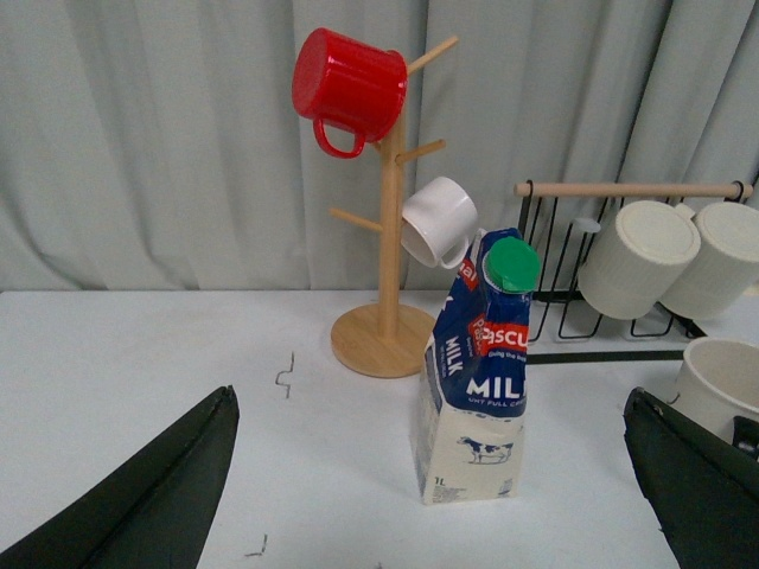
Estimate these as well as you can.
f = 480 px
**If the wooden mug tree gets picked up only if it is not farther from the camera than the cup, does the wooden mug tree get picked up?**
No.

**Would a student be correct in claiming the camera is closer to the cup than to the wooden mug tree?**
Yes.

